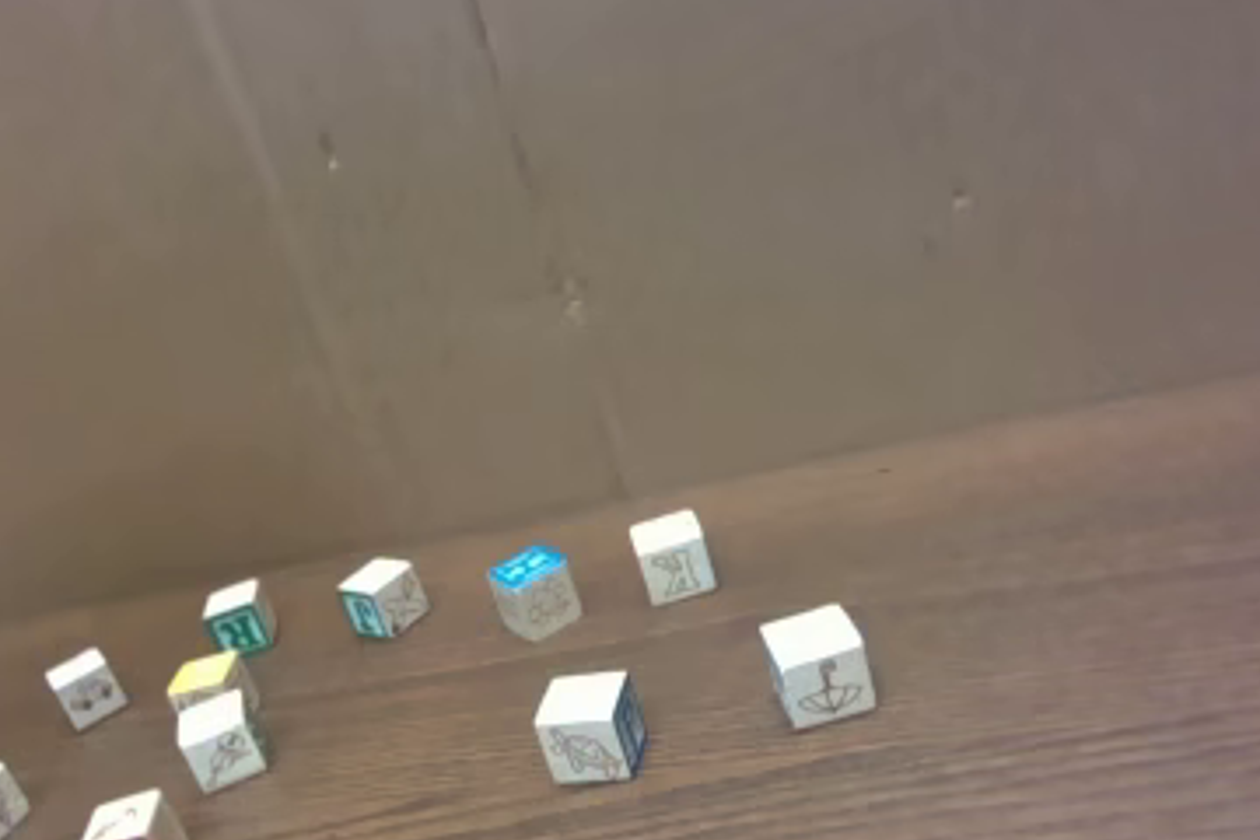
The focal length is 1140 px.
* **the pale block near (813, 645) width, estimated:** 32 millimetres
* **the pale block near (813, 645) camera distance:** 395 millimetres
